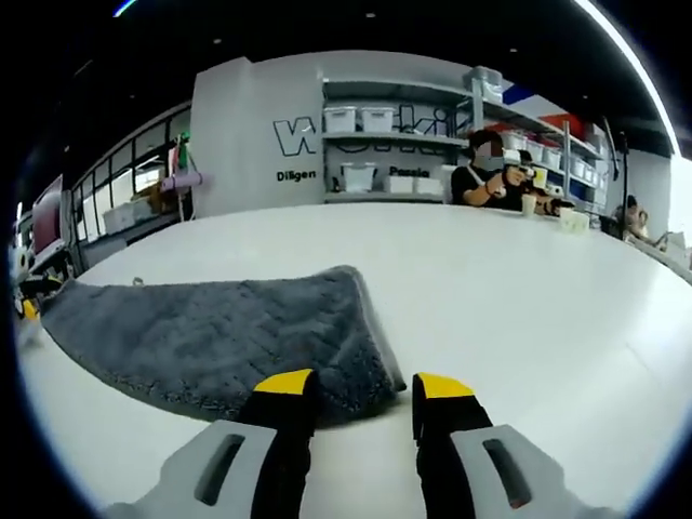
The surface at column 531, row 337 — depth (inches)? 5.7 inches
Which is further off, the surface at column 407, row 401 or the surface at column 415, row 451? The surface at column 407, row 401
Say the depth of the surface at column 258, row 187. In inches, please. 92.3 inches
